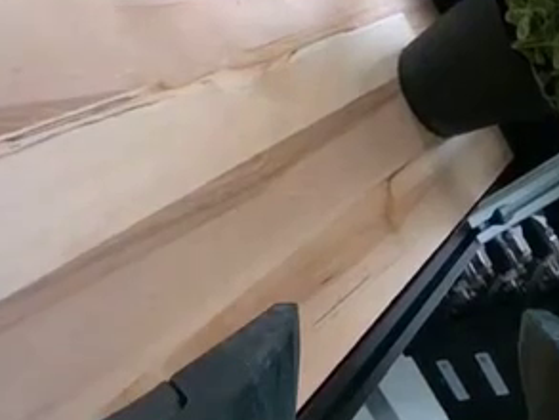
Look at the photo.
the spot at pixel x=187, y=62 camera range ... 268 millimetres
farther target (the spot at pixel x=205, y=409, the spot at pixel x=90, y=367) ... the spot at pixel x=90, y=367
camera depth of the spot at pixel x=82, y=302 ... 206 millimetres
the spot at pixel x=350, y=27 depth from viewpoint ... 359 millimetres
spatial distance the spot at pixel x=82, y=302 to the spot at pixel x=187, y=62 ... 113 millimetres
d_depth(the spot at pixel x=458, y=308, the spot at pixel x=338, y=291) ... 251 millimetres
